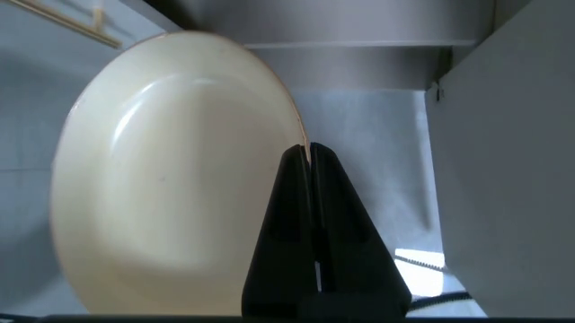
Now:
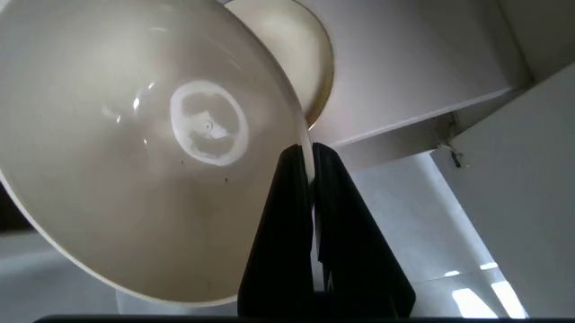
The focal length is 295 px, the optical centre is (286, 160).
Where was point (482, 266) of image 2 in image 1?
[426, 188]
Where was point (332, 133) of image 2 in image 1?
[372, 36]
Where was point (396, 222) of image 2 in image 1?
[379, 141]
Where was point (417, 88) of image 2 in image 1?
[428, 25]
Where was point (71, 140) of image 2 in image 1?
out of view
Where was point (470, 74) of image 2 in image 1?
[460, 26]
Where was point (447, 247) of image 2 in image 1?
[408, 169]
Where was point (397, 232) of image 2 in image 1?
[377, 149]
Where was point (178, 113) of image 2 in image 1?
out of view
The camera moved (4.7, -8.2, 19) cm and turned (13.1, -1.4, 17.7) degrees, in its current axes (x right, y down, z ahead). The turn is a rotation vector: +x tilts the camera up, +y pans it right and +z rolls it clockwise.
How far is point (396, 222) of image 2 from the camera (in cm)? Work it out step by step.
Match in image 1: (379, 141)
Lens distortion: small
Corrected for the turn = (379, 141) rotated by (-13.1, 1.4, -17.7) degrees = (387, 179)
Parallax in y = 179 − 222 = -43 px
Pixels from centre = 179 − 160 = 19 px
Depth = (focal length × move down − pixels from centre × move ahead) / parallax = (295 × (-8.2) − 19 × 19) / (-43) = (-2419 − 361) / (-43) = -2780 / (-43) = 64.7 cm
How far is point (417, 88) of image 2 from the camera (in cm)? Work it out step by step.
Match in image 1: (428, 25)
Lens distortion: small
Corrected for the turn = (428, 25) rotated by (-13.1, 1.4, -17.7) degrees = (390, 64)
Parallax in x = 390 − 417 = -27 px
Pixels from centre = 390 − 286 = 104 px
Depth = (focal length × move right − pixels from centre × move ahead) / parallax = (295 × 4.7 − 104 × 19) / (-27) = (1386.5 − 1976) / (-27) = -589.5 / (-27) = 21.8 cm
